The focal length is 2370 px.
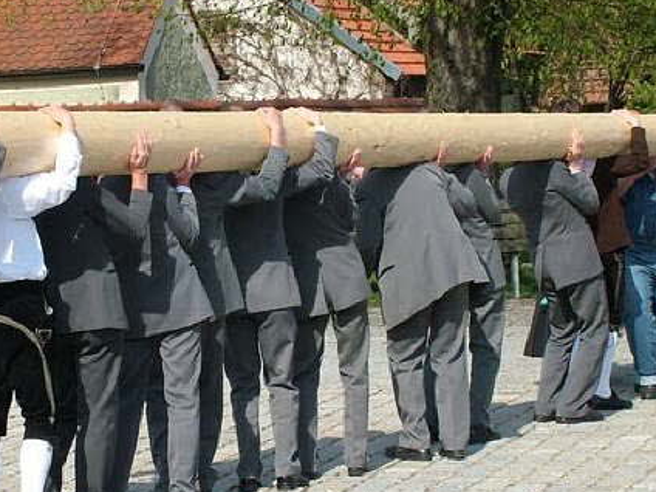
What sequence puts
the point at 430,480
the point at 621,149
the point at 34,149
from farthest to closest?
the point at 621,149
the point at 430,480
the point at 34,149

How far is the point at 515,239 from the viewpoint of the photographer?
93.2ft

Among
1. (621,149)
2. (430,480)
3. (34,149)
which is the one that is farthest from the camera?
(621,149)

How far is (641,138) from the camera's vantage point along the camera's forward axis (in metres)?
14.8

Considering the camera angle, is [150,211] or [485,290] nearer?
[150,211]

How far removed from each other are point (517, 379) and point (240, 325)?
533cm

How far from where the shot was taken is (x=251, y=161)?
1164cm

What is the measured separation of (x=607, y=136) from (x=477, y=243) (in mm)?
1611

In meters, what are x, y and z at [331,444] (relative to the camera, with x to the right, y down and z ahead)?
(0.02, 1.15, 13.68)

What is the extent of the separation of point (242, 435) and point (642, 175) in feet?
13.1

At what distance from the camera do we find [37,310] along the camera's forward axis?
10005 millimetres

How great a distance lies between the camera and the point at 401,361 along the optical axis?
12.8m

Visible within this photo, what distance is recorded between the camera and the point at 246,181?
1158 cm

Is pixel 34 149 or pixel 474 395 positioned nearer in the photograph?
pixel 34 149

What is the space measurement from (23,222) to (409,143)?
131 inches

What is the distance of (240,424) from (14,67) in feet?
79.0

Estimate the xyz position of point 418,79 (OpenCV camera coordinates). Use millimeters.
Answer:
(1407, -2590, 37159)

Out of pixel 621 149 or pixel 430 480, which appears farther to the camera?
pixel 621 149

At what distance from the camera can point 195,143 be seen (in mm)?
11111

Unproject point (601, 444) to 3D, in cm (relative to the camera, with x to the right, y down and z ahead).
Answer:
(152, 111, 1326)

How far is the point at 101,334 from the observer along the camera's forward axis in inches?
414

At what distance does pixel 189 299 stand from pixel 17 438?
139 inches

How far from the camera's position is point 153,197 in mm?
11032
